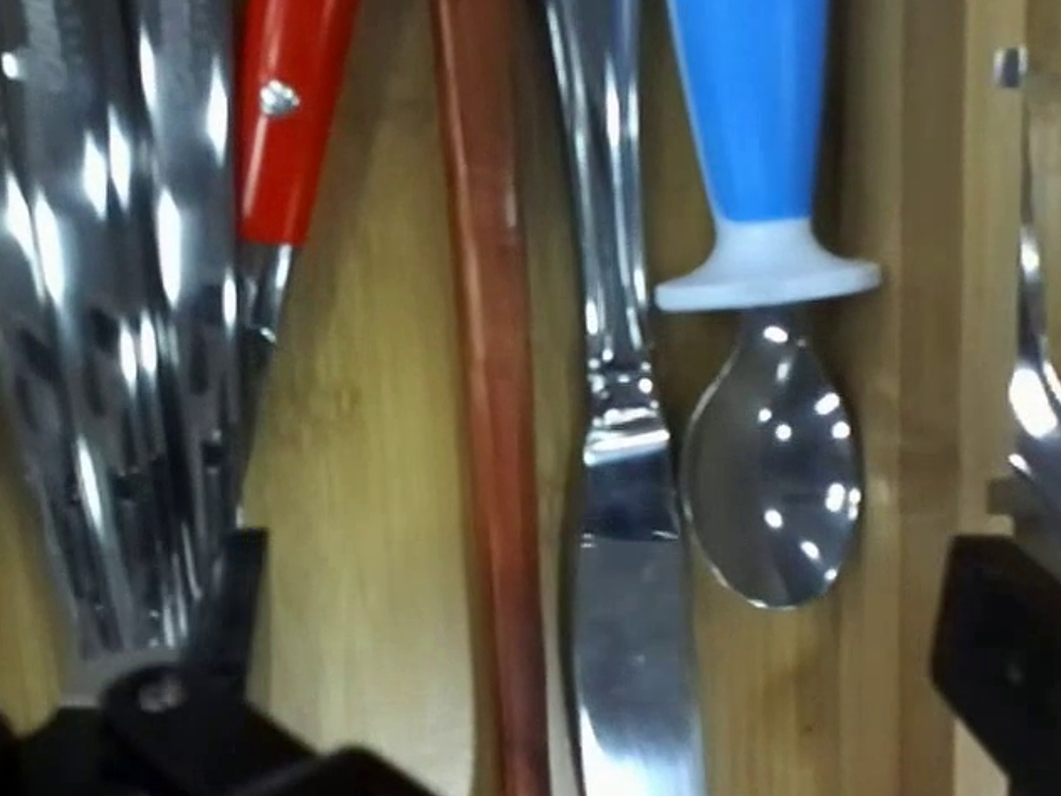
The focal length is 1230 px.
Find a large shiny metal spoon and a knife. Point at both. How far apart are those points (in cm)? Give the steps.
Large shiny metal spoon: at (766, 450), depth ≈ 17.1 cm
Knife: at (632, 761), depth ≈ 18.0 cm
Gap in the image plane ≈ 4.9 cm
Depth gap = 18.0 − 17.1 = 0.9 cm
Distance = √(gap in the image plane² + depth gap²) = √(4.9² + 0.9²) = 5.0 cm
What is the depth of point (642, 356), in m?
0.173
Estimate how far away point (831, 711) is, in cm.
19.0
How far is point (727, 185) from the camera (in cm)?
16.5
